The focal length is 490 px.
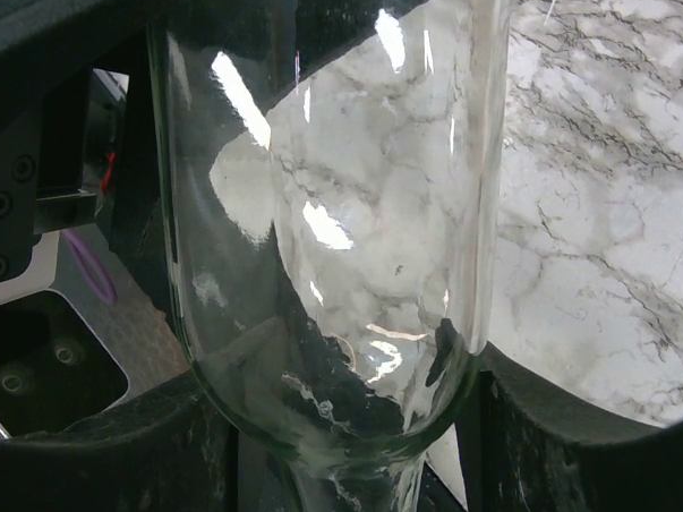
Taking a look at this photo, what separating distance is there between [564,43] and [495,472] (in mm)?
330

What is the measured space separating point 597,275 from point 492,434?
0.276 m

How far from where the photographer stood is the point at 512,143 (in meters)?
0.341

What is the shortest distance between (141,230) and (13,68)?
0.087 meters

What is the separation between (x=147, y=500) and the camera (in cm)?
6.4

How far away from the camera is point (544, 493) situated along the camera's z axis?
0.182 ft

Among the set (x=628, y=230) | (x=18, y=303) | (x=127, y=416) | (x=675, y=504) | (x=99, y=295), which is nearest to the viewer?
(x=675, y=504)

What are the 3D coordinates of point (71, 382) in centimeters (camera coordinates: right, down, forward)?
(-8.0, 3.8, 15.2)

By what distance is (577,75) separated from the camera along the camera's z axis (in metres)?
0.320

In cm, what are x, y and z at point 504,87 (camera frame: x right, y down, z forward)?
(11.7, -12.0, 34.3)

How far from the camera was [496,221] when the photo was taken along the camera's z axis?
347mm

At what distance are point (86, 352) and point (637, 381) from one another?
31.2cm

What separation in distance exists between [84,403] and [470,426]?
116mm

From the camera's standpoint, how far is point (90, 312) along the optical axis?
559 millimetres

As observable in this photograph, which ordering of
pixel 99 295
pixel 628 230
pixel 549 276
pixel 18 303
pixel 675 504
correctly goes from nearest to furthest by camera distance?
pixel 675 504 < pixel 18 303 < pixel 628 230 < pixel 549 276 < pixel 99 295

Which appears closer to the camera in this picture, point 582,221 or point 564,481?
point 564,481

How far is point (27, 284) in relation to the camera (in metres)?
0.149

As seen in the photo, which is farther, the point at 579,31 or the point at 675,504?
the point at 579,31

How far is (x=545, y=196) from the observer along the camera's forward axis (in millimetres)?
331

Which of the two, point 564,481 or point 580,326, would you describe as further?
point 580,326

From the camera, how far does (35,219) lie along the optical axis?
132 mm

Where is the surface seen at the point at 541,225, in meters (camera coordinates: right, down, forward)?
(0.140, -0.021, 0.332)

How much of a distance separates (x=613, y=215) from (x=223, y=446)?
0.302 meters
